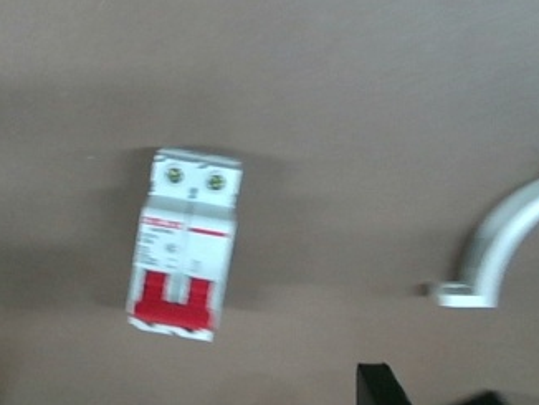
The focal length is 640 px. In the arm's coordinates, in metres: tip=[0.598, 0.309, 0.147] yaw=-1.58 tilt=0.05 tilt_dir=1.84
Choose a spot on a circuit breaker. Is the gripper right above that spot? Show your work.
Circuit breaker: pixel (187, 242)
Where the gripper would land: (191, 268)
Error right in the image ~ -0.001 m
Error up in the image ~ 0.010 m
Image right, in the arm's axes = (cos(yaw), sin(yaw)) = (cos(-1.58), sin(-1.58)) = (-0.009, -1.000)
Image up, in the arm's axes = (-sin(yaw), cos(yaw)) = (1.000, -0.009)
Move = error right * image right + error up * image up = -0.001 * (-0.009, -1.000) + 0.010 * (1.000, -0.009) = (0.010, 0.001) m
Goal = tip + move = (0.598, 0.309) + (0.010, 0.001) = (0.608, 0.310) m
Length of the move = sqrt(0.010**2 + 0.001**2) = 0.010 m
Lined up (within 0.02 m)? 0.010 < 0.02, so yes
